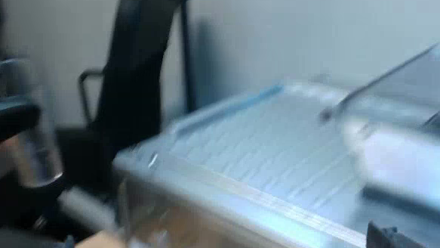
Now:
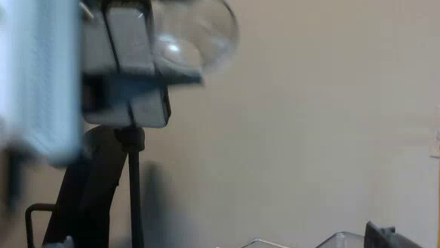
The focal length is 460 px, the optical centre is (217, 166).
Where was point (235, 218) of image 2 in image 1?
[292, 74]
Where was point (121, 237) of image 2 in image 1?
[175, 101]
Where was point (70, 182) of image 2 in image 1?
[117, 38]
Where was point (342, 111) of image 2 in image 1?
out of view
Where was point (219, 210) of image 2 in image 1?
[275, 66]
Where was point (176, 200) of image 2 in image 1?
[228, 59]
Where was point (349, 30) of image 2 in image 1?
out of view
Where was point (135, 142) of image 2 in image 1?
out of view
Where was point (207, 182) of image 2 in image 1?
[261, 36]
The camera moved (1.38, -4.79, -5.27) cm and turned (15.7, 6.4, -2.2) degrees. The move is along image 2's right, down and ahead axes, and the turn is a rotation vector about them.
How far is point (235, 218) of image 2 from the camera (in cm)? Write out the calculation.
In image 1: (292, 74)
Lens distortion: small
Without the rotation = (292, 74) rotated by (-15.7, -6.4, 2.2) degrees = (240, 204)
Disparity in y = 204 - 218 = -14 px
Pixels from centre = 204 - 166 = 38 px
Depth = (focal length · move down - pixels from centre · move ahead) / disparity = (460 · (-4.79) - 38 · (-5.27)) / (-14) = (-2203.4 - (-200.26)) / (-14) = -2003.14 / (-14) = 143.1 cm
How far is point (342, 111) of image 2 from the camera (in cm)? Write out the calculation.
In image 1: out of view, so can't triangulate
Depth ≈ 120.1 cm
